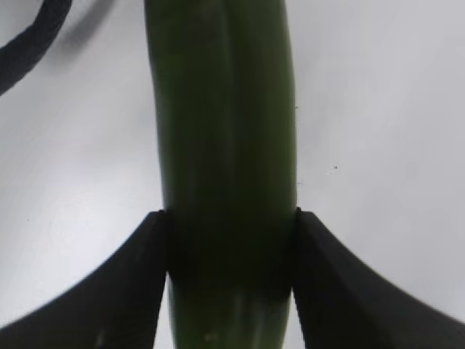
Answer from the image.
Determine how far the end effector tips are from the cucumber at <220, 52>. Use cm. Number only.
6.0
